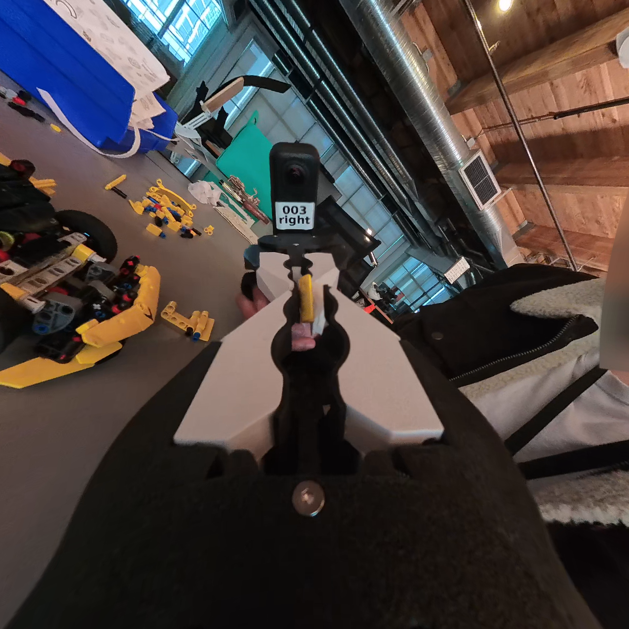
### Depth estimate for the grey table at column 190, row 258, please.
Roughly 36 centimetres from the viewpoint.

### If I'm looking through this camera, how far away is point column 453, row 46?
I'd say 313 centimetres.

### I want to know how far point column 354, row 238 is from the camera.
Approximately 134 centimetres.

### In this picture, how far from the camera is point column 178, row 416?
Close to 7 centimetres.

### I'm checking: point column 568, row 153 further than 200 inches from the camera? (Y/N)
N

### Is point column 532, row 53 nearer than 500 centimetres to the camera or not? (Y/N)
Y

